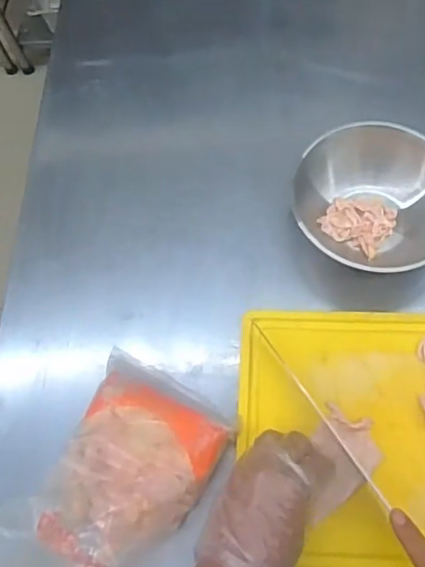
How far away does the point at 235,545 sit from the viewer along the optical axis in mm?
506

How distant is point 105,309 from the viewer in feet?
2.308

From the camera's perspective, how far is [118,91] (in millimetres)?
831

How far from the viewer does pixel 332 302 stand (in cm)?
68.4

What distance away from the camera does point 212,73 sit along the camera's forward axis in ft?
2.754

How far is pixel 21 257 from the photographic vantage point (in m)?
0.729

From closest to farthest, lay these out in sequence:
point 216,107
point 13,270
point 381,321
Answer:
point 381,321
point 13,270
point 216,107

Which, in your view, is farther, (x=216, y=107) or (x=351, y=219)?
(x=216, y=107)

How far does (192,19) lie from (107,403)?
61.8 cm

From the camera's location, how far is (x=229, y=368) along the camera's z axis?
653mm

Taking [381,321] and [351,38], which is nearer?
[381,321]

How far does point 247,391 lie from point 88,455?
0.540 feet

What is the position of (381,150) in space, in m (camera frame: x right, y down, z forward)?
(0.201, -0.157, 0.649)

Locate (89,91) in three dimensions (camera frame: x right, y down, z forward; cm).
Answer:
(-18.4, -28.8, 82.8)

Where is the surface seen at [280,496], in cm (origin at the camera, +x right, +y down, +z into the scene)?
(5.7, 16.7, 50.8)

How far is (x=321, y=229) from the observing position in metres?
0.694

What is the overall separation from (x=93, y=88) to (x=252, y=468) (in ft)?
1.906

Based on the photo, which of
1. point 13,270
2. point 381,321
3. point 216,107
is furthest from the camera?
point 216,107

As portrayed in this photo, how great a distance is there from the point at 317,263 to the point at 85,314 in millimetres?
281

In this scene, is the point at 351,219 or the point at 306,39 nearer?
the point at 351,219

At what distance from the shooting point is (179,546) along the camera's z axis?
0.598 meters

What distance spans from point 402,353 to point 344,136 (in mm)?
246

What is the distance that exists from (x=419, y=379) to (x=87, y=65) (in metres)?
0.644
